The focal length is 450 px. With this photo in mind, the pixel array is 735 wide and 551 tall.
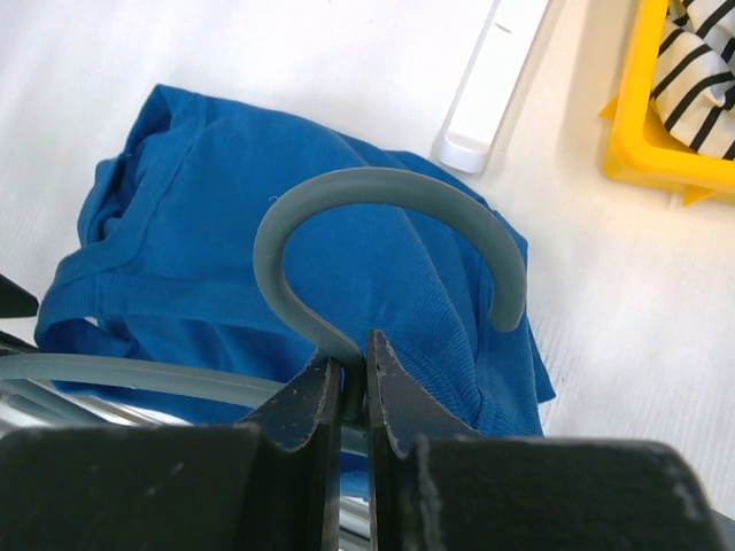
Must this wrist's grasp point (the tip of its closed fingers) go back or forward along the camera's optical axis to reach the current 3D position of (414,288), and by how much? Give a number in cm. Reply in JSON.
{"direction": "forward", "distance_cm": 7.0}

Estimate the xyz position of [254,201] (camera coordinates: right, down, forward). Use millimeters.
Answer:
(-63, -43, 250)

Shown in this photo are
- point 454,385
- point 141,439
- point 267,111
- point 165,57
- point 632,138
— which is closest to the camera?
point 141,439

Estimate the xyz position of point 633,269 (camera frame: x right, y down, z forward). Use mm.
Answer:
(166, -6, 279)

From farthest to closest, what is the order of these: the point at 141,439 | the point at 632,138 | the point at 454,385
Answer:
the point at 632,138 → the point at 454,385 → the point at 141,439

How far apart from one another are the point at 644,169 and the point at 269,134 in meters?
0.205

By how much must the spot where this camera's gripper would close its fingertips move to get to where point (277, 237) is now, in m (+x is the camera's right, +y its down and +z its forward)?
(-0.016, -0.029, -0.050)

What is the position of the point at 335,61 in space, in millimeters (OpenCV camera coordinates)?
(-22, -153, 315)

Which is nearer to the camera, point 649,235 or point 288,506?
point 288,506

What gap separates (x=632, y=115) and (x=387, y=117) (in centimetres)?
14.7

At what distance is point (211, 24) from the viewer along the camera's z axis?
0.328m

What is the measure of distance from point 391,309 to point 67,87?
1.007 ft

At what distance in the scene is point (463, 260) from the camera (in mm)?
260

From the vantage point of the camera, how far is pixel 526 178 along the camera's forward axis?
293 mm

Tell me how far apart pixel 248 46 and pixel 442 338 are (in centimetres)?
25.6

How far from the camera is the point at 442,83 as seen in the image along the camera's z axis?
0.306m

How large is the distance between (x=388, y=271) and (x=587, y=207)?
5.94 inches

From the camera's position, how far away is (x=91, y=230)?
28.7 cm

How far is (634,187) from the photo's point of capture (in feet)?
0.935

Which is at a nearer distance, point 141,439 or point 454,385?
point 141,439

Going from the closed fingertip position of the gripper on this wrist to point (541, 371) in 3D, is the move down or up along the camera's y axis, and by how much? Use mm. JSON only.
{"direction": "down", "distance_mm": 34}

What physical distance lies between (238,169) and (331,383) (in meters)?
0.189

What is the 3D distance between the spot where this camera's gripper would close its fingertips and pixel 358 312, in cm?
7.2

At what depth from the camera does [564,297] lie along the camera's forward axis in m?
0.281

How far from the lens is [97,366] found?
0.153 metres

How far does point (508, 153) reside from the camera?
296 millimetres

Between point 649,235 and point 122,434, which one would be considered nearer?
point 122,434
